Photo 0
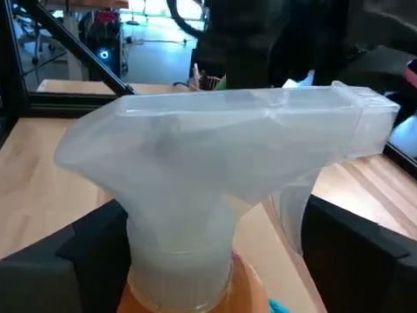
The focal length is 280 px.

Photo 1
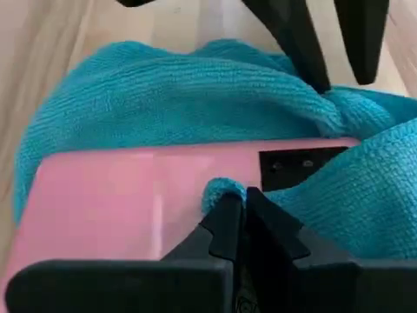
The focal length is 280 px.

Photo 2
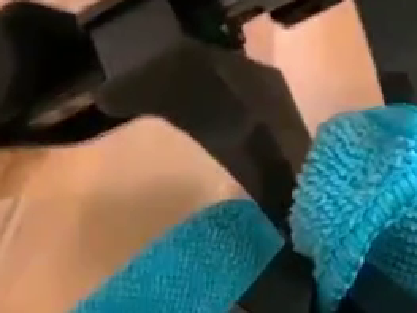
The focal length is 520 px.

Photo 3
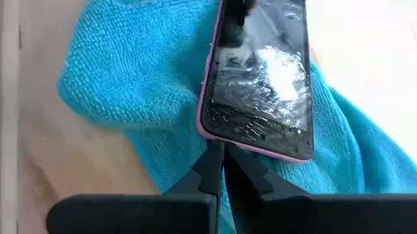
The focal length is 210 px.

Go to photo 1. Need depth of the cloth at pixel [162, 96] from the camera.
12.2 centimetres.
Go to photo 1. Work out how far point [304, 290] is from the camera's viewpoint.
I'd estimate 5.0 centimetres.
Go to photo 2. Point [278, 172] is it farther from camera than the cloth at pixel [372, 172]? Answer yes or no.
yes
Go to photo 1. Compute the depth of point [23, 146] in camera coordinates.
It's roughly 12.3 centimetres from the lens.
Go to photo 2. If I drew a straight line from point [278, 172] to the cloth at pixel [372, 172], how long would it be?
They're about 3.4 centimetres apart.
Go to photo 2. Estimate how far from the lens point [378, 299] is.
7.3 centimetres or so.
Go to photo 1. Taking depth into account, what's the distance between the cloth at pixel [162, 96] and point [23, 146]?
Best guess: 6.3 centimetres.
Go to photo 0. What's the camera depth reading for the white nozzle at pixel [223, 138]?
I'd say 6.4 centimetres.
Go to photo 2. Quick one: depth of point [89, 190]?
Close to 17.4 centimetres.
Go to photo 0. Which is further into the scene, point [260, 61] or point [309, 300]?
Point [309, 300], it's more distant.
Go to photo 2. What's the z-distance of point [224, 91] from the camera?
It's roughly 11.7 centimetres from the lens.
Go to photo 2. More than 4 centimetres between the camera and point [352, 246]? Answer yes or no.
yes
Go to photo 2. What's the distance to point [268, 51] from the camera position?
20.0 centimetres from the camera.
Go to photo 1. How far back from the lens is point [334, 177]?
9.7 centimetres or so.
